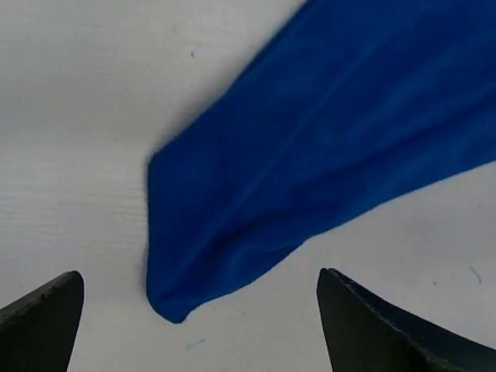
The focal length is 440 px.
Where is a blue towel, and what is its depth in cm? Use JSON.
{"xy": [425, 65], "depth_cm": 30.4}
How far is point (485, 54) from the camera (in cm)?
31.6
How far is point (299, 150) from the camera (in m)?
0.297
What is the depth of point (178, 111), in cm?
27.4
